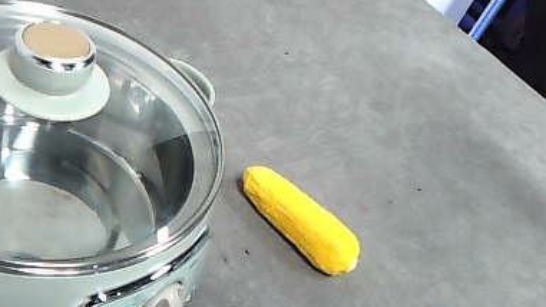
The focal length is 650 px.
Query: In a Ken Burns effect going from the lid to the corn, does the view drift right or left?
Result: right
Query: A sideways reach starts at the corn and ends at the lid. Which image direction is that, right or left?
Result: left
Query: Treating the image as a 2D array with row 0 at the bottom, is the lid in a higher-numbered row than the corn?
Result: yes
